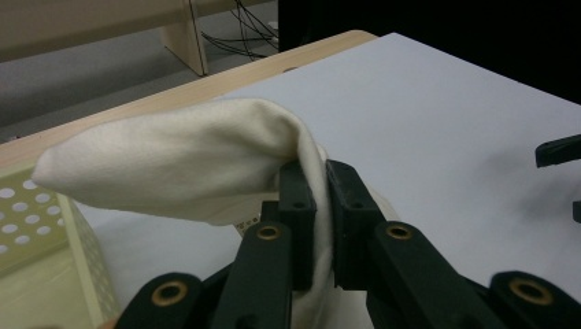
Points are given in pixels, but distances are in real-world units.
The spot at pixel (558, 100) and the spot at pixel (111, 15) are 165.2 cm apart.
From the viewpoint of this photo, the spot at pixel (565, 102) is 43.9 cm away.
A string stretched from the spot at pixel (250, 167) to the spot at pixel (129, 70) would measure 213.5 cm.
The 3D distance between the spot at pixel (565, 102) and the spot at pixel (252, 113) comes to 54.5 cm.
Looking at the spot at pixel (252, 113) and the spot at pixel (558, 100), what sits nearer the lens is the spot at pixel (252, 113).
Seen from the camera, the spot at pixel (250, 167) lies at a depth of 11.6 cm.
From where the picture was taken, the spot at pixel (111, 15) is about 136.9 cm away.
